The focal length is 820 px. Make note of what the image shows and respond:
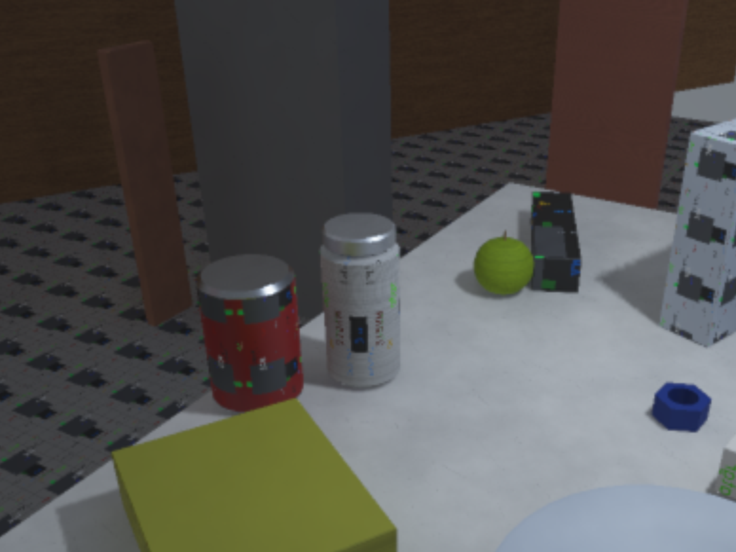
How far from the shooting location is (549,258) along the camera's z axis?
82.4 cm

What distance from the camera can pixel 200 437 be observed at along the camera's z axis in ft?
1.840

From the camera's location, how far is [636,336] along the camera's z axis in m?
0.752

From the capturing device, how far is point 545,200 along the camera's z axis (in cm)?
97.2

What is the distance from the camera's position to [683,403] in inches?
25.23

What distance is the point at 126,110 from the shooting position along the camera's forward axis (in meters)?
2.362

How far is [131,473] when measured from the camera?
0.529m
